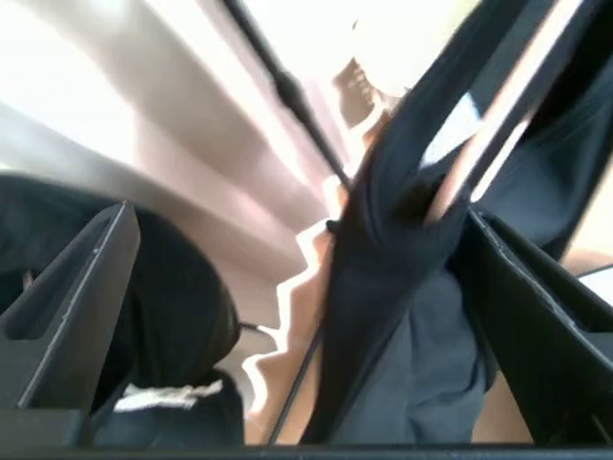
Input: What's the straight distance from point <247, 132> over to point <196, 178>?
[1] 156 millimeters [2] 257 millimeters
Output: 1
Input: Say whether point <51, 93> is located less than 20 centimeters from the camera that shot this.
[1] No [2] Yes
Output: 1
